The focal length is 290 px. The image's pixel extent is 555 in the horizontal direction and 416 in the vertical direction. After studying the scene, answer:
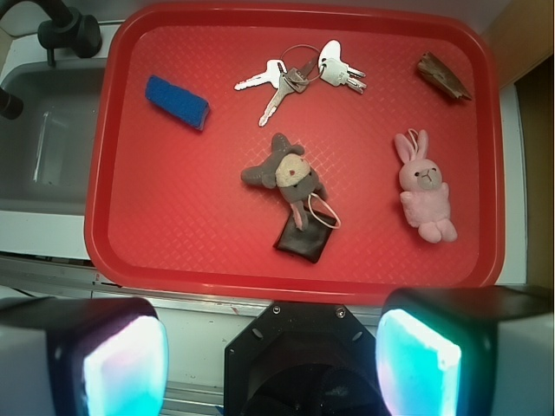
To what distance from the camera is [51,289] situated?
0.28 metres

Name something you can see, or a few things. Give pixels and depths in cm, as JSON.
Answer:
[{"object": "wood chip", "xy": [442, 77], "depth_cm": 25.9}]

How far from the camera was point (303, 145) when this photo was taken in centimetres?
26.6
